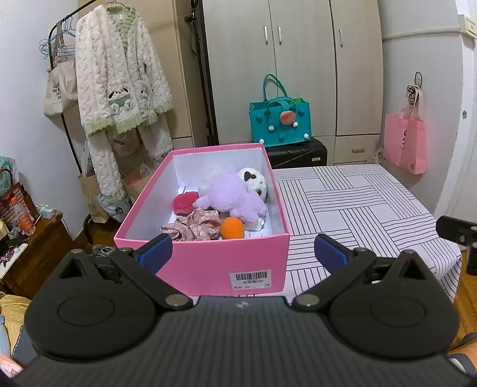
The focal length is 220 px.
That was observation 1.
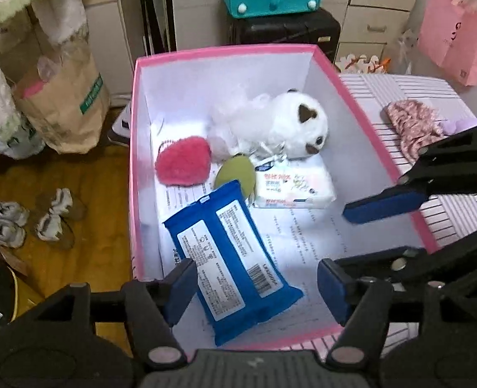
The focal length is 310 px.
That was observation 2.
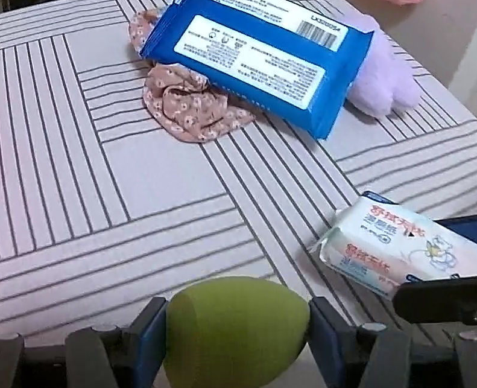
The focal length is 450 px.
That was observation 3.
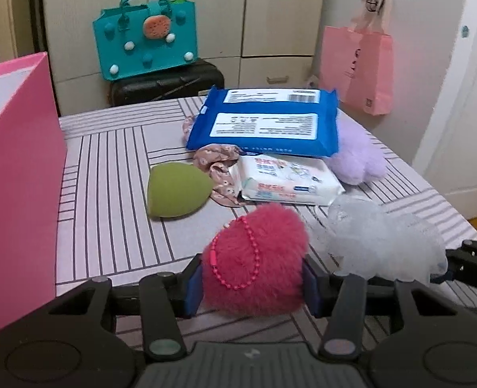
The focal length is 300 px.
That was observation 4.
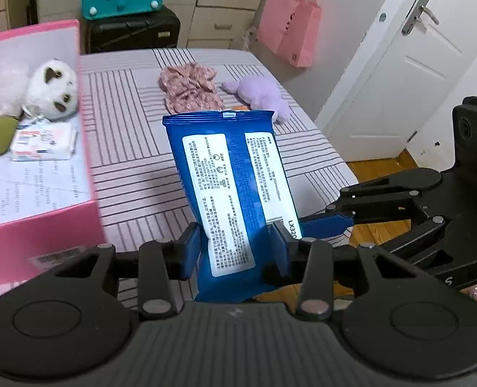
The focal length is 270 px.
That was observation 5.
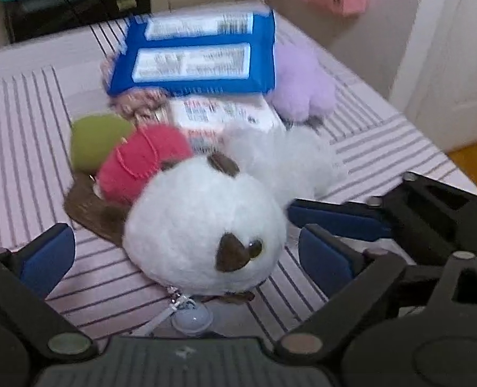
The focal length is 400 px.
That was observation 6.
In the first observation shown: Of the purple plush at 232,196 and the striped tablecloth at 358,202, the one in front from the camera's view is the purple plush.
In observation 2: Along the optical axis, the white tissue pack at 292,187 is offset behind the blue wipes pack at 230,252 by 4.6 centimeters.
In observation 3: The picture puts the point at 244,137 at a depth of 27.5 centimeters.
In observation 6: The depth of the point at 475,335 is 6.1 centimeters.
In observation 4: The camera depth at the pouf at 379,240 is 15.3 centimeters.
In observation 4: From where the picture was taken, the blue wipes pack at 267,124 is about 25.0 centimeters away.
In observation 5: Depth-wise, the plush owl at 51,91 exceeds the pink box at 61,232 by 8.7 centimeters.
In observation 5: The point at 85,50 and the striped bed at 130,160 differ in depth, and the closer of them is the striped bed at 130,160.
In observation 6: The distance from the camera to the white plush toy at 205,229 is 17.1 centimeters.
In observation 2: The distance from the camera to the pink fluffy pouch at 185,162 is 31.4 centimeters.
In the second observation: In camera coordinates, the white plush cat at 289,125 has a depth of 31.0 centimeters.
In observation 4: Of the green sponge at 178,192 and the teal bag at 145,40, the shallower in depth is the green sponge.
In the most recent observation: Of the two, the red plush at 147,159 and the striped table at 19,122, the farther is the striped table.
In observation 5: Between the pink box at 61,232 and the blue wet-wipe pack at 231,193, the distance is 11.7 centimeters.
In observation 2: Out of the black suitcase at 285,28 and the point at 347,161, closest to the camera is the point at 347,161.
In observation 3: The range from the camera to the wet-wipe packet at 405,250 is 18.1 centimeters.
